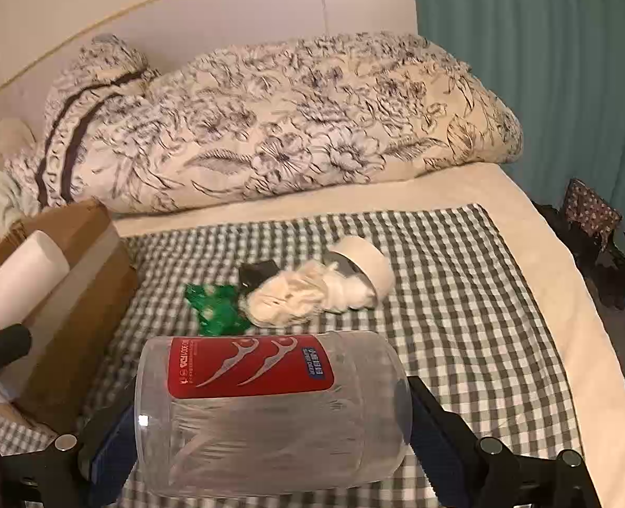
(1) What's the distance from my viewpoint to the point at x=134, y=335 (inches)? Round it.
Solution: 14 in
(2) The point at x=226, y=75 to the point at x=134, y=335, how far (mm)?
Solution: 596 mm
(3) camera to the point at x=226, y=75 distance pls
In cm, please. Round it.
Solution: 65 cm
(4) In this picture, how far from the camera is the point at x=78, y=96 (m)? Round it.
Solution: 0.56 m
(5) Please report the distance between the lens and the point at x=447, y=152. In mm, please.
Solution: 562 mm
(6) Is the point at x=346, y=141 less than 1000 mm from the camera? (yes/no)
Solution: yes
